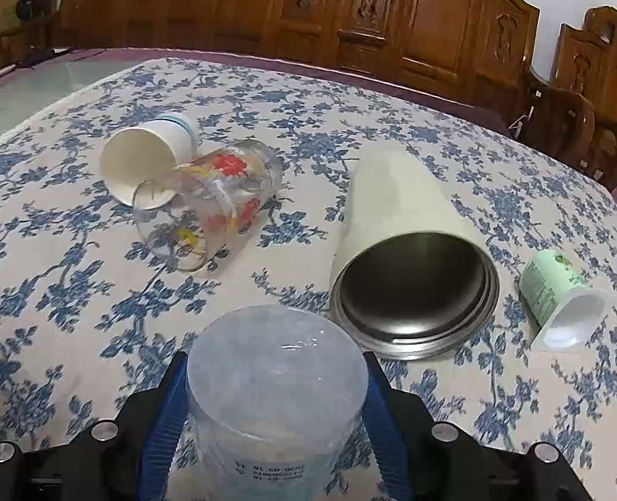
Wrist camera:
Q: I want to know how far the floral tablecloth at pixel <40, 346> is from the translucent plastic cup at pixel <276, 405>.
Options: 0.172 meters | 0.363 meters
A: 0.172 meters
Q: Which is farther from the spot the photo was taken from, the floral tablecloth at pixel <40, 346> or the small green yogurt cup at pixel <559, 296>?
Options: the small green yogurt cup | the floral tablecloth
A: the small green yogurt cup
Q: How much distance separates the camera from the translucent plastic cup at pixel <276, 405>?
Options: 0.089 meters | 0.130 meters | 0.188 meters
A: 0.089 meters
